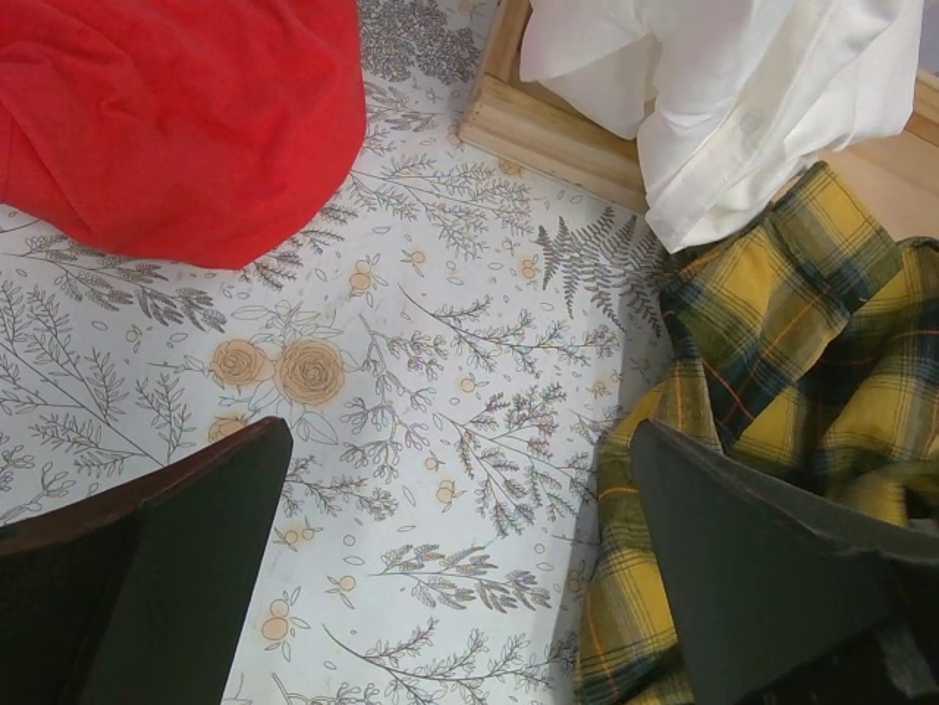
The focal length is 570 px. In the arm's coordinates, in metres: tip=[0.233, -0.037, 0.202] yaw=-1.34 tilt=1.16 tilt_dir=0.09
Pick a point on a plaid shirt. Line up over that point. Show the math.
Plaid shirt: at (803, 323)
Where the gripper would land: (358, 475)
Error right in the image ~ 0.280 m
Error up in the image ~ 0.101 m
Image right, in the arm's axes = (cos(yaw), sin(yaw)) = (cos(-1.34), sin(-1.34)) = (0.229, -0.973)
Image up, in the arm's axes = (-sin(yaw), cos(yaw)) = (0.973, 0.229)
Move = error right * image right + error up * image up = 0.280 * (0.229, -0.973) + 0.101 * (0.973, 0.229) = (0.162, -0.249) m
New position = tip + move = (0.233, -0.037) + (0.162, -0.249) = (0.395, -0.286) m
Distance to move = sqrt(0.162**2 + (-0.249)**2) = 0.297 m
Lined up already (within 0.02 m)? 0.297 >= 0.02, so no
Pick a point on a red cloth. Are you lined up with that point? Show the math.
Red cloth: at (187, 131)
Where the gripper would land: (358, 475)
Error right in the image ~ -0.108 m
Error up in the image ~ 0.183 m
Image right, in the arm's axes = (cos(yaw), sin(yaw)) = (cos(-1.34), sin(-1.34)) = (0.229, -0.973)
Image up, in the arm's axes = (-sin(yaw), cos(yaw)) = (0.973, 0.229)
Move = error right * image right + error up * image up = -0.108 * (0.229, -0.973) + 0.183 * (0.973, 0.229) = (0.153, 0.147) m
New position = tip + move = (0.233, -0.037) + (0.153, 0.147) = (0.386, 0.110) m
Distance to move = sqrt(0.153**2 + 0.147**2) = 0.212 m
Lined up (within 0.02 m)? 0.212 >= 0.02, so no
